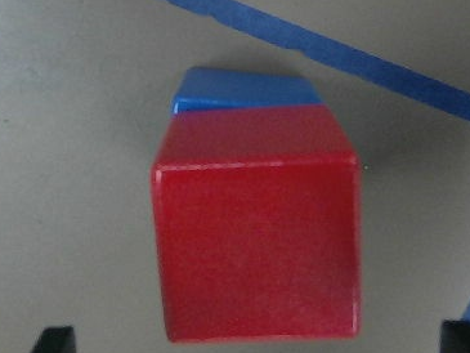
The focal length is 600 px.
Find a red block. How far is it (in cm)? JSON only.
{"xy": [254, 186], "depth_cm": 14.2}
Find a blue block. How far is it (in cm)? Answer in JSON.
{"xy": [209, 89], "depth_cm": 20.0}
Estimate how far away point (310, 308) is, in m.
0.15
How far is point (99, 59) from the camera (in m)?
0.23
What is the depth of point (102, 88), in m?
0.24
